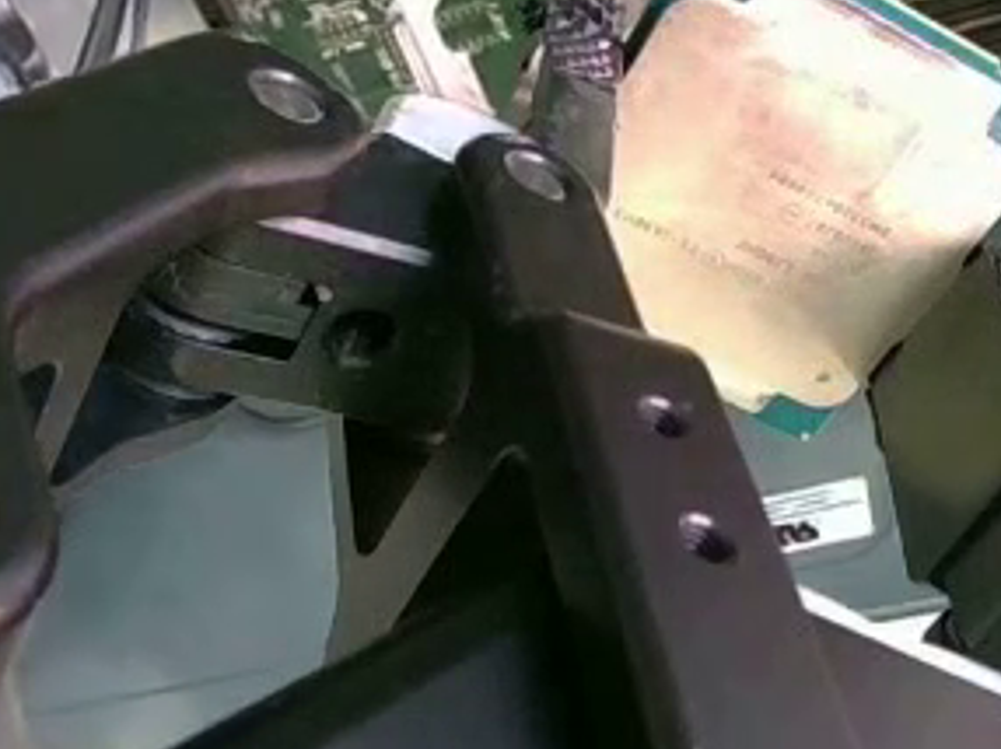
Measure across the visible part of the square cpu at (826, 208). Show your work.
True span: about 4.2 cm
Edges: (613, 85), (946, 277)
Span in the image = sqrt((946 - 613)^2 + (277 - 85)^2) = 384 px
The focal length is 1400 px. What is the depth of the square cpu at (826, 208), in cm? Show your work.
Depth = focal length * true span / span in the image = 1400 * 4.2 / 384 = 15.3 cm
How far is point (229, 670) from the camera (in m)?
0.275
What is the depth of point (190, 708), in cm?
26.6
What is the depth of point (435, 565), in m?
0.092
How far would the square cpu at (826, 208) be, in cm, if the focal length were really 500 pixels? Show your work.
Depth = focal length * true span / span in the image = 500 * 4.2 / 384 = 5.5 cm
